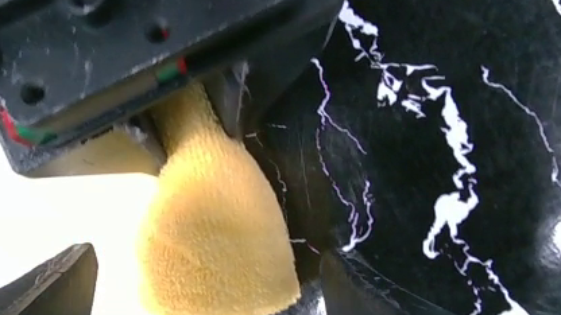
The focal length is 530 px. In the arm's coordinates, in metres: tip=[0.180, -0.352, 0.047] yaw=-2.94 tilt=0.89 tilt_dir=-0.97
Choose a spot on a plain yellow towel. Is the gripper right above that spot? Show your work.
Plain yellow towel: at (215, 245)
Spot straight below the gripper: (208, 265)
Offset right in the image ≈ 0.006 m
Offset up in the image ≈ 0.007 m
Image right, in the arm's axes = (cos(yaw), sin(yaw)) = (cos(-2.94), sin(-2.94)) = (-0.980, -0.200)
Image up, in the arm's axes = (-sin(yaw), cos(yaw)) = (0.200, -0.980)
Move = offset right * image right + offset up * image up = 0.006 * (-0.980, -0.200) + 0.007 * (0.200, -0.980) = (-0.004, -0.008) m
Target = tip + move = (0.180, -0.352) + (-0.004, -0.008) = (0.176, -0.360) m
Length of the move = sqrt((-0.004)^2 + (-0.008)^2) = 0.009 m
Lined up (within 0.02 m)? 0.009 < 0.02, so yes
